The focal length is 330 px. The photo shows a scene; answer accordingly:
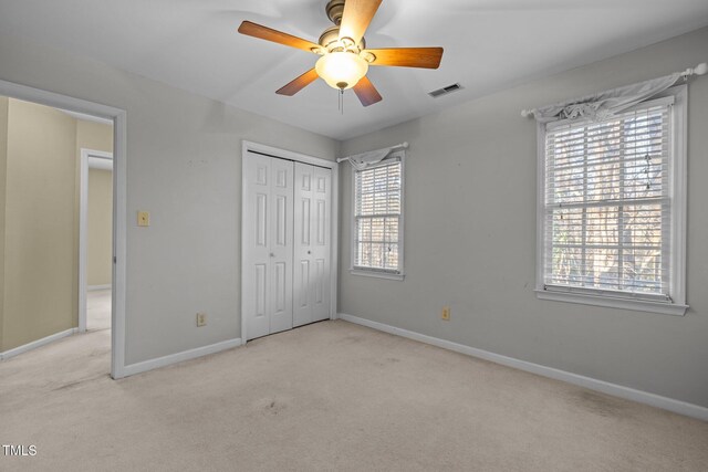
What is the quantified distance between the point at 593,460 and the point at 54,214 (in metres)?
4.93

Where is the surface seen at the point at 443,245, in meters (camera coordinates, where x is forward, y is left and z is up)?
(3.44, -0.93, -0.10)

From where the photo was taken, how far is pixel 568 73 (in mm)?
2652

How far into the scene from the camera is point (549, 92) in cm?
275

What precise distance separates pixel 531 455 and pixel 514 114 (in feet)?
8.51

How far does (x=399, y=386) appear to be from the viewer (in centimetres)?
253

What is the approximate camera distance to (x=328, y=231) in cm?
446

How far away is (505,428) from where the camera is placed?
6.54 ft

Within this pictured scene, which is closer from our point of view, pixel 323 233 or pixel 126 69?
pixel 126 69

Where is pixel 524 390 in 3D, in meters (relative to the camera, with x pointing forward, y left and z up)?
(2.48, -1.28, -1.16)

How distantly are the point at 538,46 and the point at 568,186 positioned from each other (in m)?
1.07

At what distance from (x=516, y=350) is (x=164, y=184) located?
344 cm

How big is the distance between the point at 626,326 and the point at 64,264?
524 centimetres

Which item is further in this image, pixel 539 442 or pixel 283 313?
pixel 283 313

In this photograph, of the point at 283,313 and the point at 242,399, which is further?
the point at 283,313

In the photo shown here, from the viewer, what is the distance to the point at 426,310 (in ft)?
11.7

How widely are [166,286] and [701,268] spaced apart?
3.99 meters

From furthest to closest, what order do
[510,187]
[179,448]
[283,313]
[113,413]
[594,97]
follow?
[283,313] → [510,187] → [594,97] → [113,413] → [179,448]

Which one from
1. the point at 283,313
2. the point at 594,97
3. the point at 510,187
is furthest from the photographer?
the point at 283,313

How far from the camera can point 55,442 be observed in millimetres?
1808

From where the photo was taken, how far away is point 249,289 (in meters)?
3.58

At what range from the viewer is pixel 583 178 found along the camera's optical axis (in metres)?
2.57

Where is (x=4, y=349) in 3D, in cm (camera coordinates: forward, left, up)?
(294, 311, -102)
